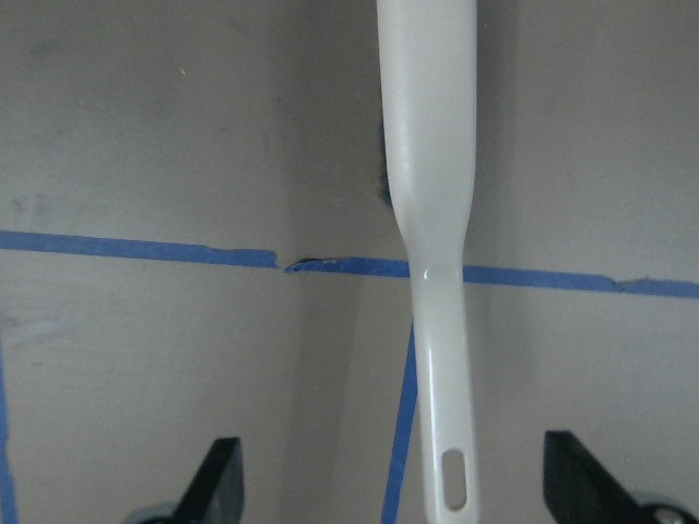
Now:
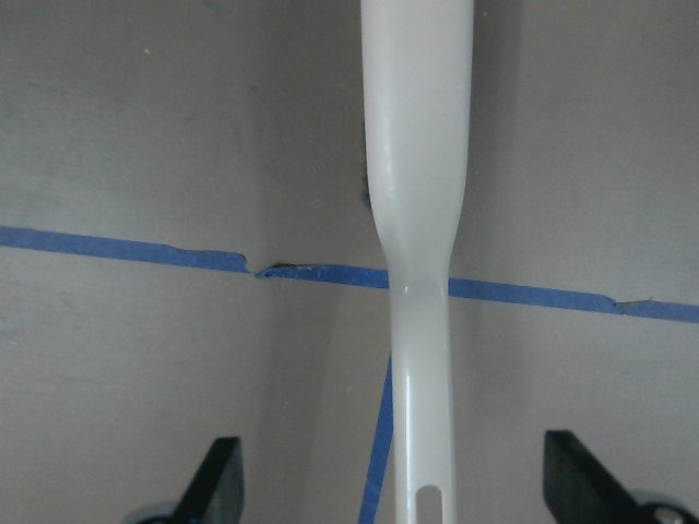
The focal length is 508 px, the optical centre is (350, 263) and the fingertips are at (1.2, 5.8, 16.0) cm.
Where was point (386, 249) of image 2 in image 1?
[408, 240]
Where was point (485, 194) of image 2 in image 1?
[491, 188]
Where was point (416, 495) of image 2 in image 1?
[442, 457]
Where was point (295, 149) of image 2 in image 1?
[318, 153]
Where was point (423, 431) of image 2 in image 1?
[449, 399]
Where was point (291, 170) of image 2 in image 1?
[314, 173]
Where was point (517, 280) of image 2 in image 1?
[523, 264]
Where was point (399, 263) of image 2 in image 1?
[420, 252]
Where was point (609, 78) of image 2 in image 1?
[601, 77]
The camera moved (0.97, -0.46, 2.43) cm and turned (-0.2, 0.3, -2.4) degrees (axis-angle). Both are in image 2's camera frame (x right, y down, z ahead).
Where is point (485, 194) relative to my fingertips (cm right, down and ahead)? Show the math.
Same point in image 1: (491, 188)
Lens distortion: small
With the camera's turn undone = (491, 188) rotated by (0.2, -0.3, 2.4) degrees = (491, 192)
Disparity in x = 491 - 485 = 6 px, too small to triangulate
Estimated depth ~ 24.4 cm
Right of the camera = (x - centre x) * depth / focal length = (485 - 350) * 24.4 / 508 = 6.5 cm
Down from the camera = (y - centre y) * depth / focal length = (194 - 263) * 24.4 / 508 = -3.3 cm
From the fingertips = (right, down, depth) - fingertips = (6.5, -3.3, 24.4) - (1.2, 5.8, 16.0) = (5.3, -9.1, 8.4) cm
Between the fingers? no
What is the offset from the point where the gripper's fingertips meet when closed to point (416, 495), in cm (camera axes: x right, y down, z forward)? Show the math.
Same point in image 1: (442, 457)
Lens distortion: small
With the camera's turn undone = (442, 457) rotated by (0.2, -0.3, 2.4) degrees = (431, 458)
Disparity in y = 458 - 495 = -37 px
Pixels from centre = 458 - 263 = 195 px
Depth = (focal length * move down - pixels from centre * move ahead) / disparity = (508 * (-0.46) - 195 * 2.43) / (-37) = (-233.68 - 473.85) / (-37) = -707.53 / (-37) = 19.1 cm
Right of the camera = (x - centre x) * depth / focal length = (416 - 350) * 19.1 / 508 = 2.5 cm
Down from the camera = (y - centre y) * depth / focal length = (495 - 263) * 19.1 / 508 = 8.7 cm
From the fingertips = (right, down, depth) - fingertips = (2.5, 8.7, 19.1) - (1.2, 5.8, 16.0) = (1.3, 2.9, 3.1) cm
Between the fingers? no
